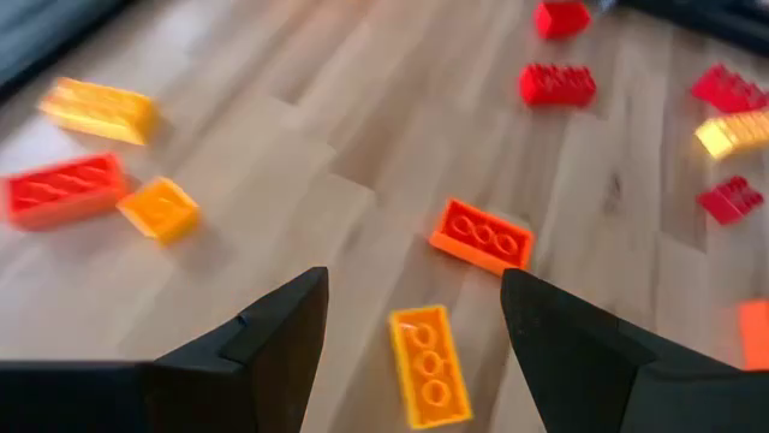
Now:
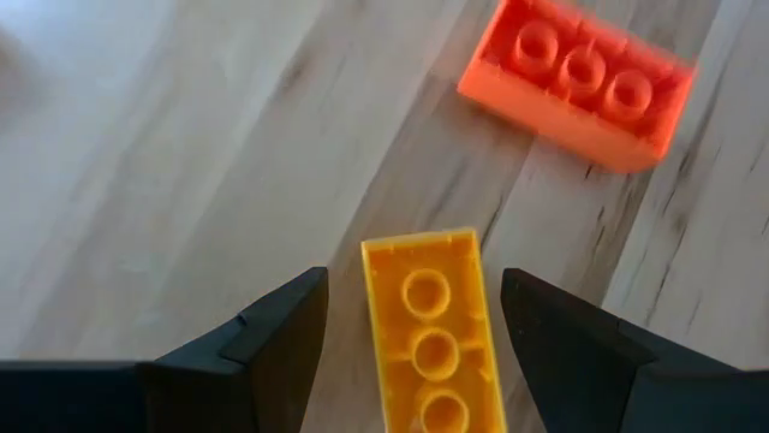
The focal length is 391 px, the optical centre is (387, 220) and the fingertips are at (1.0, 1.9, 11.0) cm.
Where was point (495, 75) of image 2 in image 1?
[446, 236]
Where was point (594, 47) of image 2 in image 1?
[488, 224]
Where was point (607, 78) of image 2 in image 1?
[495, 238]
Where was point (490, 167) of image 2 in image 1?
[448, 280]
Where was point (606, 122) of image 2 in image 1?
[497, 256]
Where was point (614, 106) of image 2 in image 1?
[500, 249]
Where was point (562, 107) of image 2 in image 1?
[477, 250]
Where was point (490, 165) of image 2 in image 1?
[448, 279]
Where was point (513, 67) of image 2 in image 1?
[453, 233]
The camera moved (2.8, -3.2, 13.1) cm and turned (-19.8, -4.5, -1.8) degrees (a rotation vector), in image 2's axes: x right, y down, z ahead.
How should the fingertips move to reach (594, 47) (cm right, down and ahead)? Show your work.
Match in image 1: (488, 224)
Lens distortion: small
With the camera's turn undone = (488, 224) rotated by (19.8, 4.5, 1.8) degrees = (531, 86)
Disparity in x = 531 - 594 = -63 px
Pixels from centre = 531 - 387 = 144 px
Depth = (focal length · move right - pixels from centre · move ahead) / disparity = (391 · 2.8 - 144 · 13.1) / (-63) = (1094.8 - 1886.4) / (-63) = -791.6 / (-63) = 12.6 cm
Right of the camera = (x - centre x) · depth / focal length = (594 - 387) · 12.6 / 391 = 6.7 cm
Down from the camera = (y - centre y) · depth / focal length = (47 - 220) · 12.6 / 391 = -5.6 cm
Offset = (right, down, depth) - fingertips = (6.7, -5.6, 12.6) - (1.0, 1.9, 11.0) = (5.7, -7.5, 1.6) cm
Would closing now pinch that exact spot? no
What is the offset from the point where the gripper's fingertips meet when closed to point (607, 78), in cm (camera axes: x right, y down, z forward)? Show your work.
Match in image 1: (495, 238)
Lens distortion: small
With the camera's turn undone = (495, 238) rotated by (19.8, 4.5, 1.8) degrees = (536, 102)
Disparity in x = 536 - 607 = -71 px
Pixels from centre = 536 - 387 = 149 px
Depth = (focal length · move right - pixels from centre · move ahead) / disparity = (391 · 2.8 - 149 · 13.1) / (-71) = (1094.8 - 1951.9) / (-71) = -857.1 / (-71) = 12.1 cm
Right of the camera = (x - centre x) · depth / focal length = (607 - 387) · 12.1 / 391 = 6.8 cm
Down from the camera = (y - centre y) · depth / focal length = (78 - 220) · 12.1 / 391 = -4.4 cm
Offset = (right, down, depth) - fingertips = (6.8, -4.4, 12.1) - (1.0, 1.9, 11.0) = (5.8, -6.3, 1.1) cm
Would closing now pinch that exact spot? no
